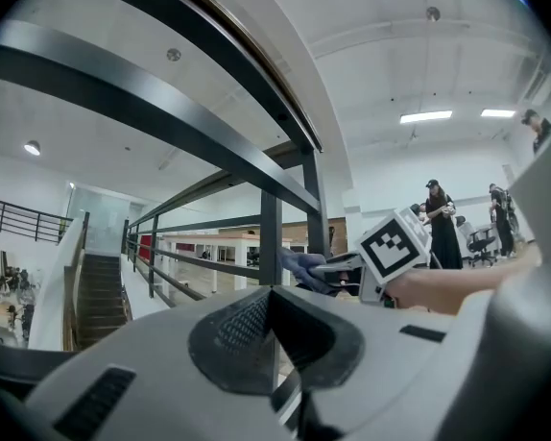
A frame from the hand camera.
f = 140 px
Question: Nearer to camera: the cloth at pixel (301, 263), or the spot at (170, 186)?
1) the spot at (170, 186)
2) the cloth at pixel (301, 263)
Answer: 2

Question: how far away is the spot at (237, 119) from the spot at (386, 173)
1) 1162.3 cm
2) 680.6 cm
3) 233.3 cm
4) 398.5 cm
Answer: 4

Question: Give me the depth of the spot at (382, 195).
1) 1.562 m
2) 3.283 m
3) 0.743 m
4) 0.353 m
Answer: 2

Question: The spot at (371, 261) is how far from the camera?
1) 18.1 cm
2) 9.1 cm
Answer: 1

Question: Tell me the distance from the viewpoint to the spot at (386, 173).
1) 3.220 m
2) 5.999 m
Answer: 1

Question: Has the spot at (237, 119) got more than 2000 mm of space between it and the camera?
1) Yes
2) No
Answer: 1

